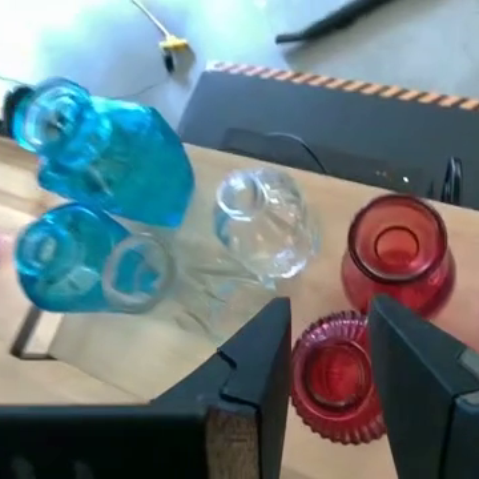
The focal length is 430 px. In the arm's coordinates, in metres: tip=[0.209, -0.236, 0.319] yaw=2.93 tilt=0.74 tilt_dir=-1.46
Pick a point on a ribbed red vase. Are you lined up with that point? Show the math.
Ribbed red vase: at (335, 399)
Spot straight below the gripper: (396, 370)
Offset right in the image ≈ -0.014 m
Offset up in the image ≈ -0.022 m
Image right, in the arm's axes = (cos(yaw), sin(yaw)) = (cos(2.93), sin(2.93)) = (-0.978, 0.210)
Image up, in the arm's axes = (-sin(yaw), cos(yaw)) = (-0.210, -0.978)
Move = offset right × image right + offset up × image up = -0.014 × (-0.978, 0.210) + (-0.022) × (-0.210, -0.978) = (0.018, 0.019) m
Target = tip + move = (0.209, -0.236) + (0.018, 0.019) = (0.227, -0.217) m
Length of the move = √(0.018² + 0.019²) = 0.026 m
Lined up (within 0.02 m)? 0.026 ≥ 0.02, so no
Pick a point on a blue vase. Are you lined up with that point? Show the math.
Blue vase: at (104, 141)
Spot straight below the gripper: (396, 370)
Offset right in the image ≈ -0.145 m
Offset up in the image ≈ 0.118 m
Image right, in the arm's axes = (cos(yaw), sin(yaw)) = (cos(2.93), sin(2.93)) = (-0.978, 0.210)
Image up, in the arm's axes = (-sin(yaw), cos(yaw)) = (-0.210, -0.978)
Move = offset right × image right + offset up × image up = -0.145 × (-0.978, 0.210) + 0.118 × (-0.210, -0.978) = (0.117, -0.146) m
Target = tip + move = (0.209, -0.236) + (0.117, -0.146) = (0.326, -0.382) m
Length of the move = √(0.117² + (-0.146)²) = 0.187 m
Lined up (within 0.02 m)? 0.187 ≥ 0.02, so no
